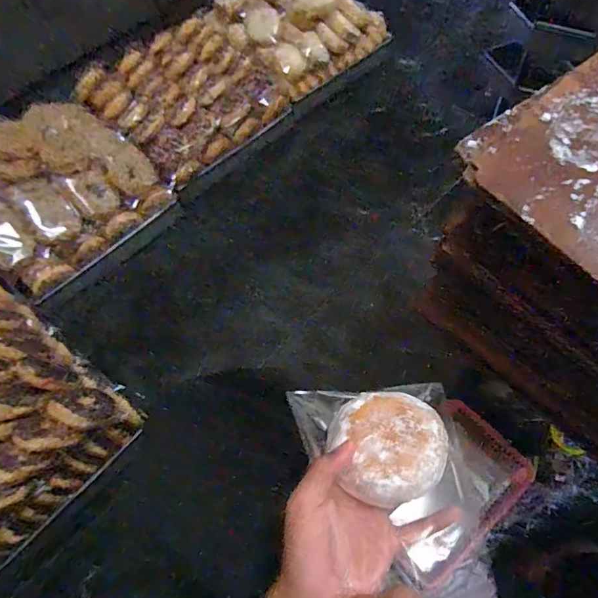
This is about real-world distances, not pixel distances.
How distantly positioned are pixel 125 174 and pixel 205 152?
195 millimetres

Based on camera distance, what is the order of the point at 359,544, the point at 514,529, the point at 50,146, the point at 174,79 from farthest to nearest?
1. the point at 174,79
2. the point at 50,146
3. the point at 514,529
4. the point at 359,544

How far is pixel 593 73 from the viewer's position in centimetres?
41.7

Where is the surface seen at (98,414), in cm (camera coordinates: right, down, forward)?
(-34.4, 20.5, 82.5)

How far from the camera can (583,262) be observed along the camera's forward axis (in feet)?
1.071

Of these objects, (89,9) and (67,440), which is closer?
(67,440)

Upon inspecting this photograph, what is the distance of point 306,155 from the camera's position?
1.343 meters

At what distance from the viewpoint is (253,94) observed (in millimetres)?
1248

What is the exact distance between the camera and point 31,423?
0.820 m

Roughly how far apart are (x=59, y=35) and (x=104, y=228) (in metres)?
0.581

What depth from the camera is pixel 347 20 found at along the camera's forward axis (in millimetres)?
1344

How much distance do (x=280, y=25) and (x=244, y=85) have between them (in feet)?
0.652

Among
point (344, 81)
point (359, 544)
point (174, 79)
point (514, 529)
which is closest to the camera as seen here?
point (359, 544)

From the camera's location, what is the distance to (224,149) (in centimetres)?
123.1

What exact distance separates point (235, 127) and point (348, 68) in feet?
1.367

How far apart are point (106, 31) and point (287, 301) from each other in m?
0.840

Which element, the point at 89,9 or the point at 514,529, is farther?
the point at 89,9

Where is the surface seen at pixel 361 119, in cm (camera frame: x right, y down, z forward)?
(19.3, -52.4, 141.5)

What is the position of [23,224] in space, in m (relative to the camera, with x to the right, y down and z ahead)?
(-0.581, -0.150, 1.079)

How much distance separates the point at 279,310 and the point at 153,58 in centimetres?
72.5

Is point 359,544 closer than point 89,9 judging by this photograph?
Yes

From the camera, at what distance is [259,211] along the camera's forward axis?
1315mm

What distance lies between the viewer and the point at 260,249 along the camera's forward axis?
128.7cm
